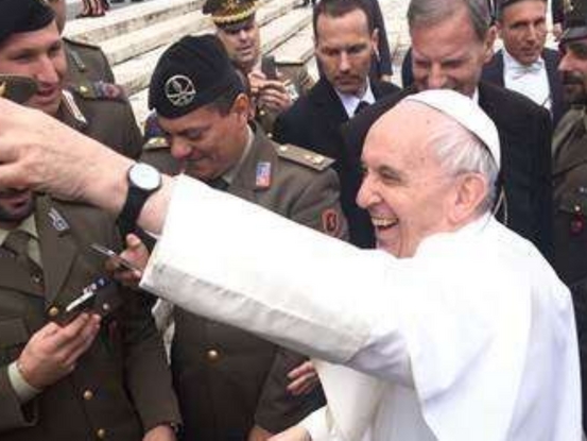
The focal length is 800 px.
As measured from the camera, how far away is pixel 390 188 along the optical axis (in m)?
1.81

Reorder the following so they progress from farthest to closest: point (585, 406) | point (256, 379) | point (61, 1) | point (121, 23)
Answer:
point (121, 23)
point (61, 1)
point (585, 406)
point (256, 379)

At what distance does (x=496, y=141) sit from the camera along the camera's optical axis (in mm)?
1887

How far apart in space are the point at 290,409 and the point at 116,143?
1.41 metres

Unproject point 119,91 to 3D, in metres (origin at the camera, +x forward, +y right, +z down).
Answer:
(3.68, -0.80, -0.59)

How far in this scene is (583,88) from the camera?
325 centimetres

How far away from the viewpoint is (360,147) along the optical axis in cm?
334

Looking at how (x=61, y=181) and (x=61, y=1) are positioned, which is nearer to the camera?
(x=61, y=181)

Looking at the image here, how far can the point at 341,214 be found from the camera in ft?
9.30

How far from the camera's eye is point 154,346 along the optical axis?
8.68 feet

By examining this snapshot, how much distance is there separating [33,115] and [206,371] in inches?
59.5

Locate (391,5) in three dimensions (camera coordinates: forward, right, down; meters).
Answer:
(17.81, 2.19, -4.80)

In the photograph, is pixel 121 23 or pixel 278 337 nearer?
pixel 278 337

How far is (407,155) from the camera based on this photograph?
176 cm

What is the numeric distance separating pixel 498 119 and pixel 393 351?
2.06 m

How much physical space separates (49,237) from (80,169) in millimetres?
950

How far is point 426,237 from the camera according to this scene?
1.78 metres

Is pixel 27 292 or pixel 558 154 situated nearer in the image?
pixel 27 292

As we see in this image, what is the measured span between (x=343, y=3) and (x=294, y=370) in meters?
2.19

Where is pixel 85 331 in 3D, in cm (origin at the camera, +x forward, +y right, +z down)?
(222, -58, 31)

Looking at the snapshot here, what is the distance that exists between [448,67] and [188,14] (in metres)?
9.97

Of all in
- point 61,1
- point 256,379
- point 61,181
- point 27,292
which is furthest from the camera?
point 61,1

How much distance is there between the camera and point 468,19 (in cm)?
314
